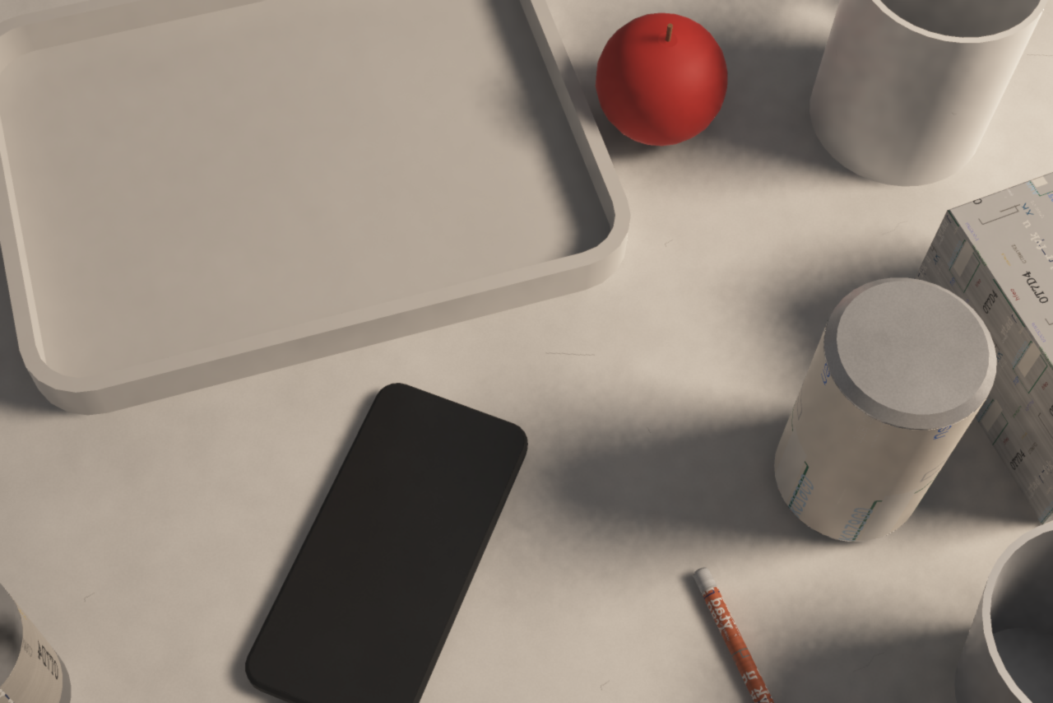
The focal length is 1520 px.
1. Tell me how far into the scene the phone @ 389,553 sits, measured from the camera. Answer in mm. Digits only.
655
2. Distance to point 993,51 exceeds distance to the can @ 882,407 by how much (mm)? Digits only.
109
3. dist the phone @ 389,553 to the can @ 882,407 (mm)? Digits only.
221
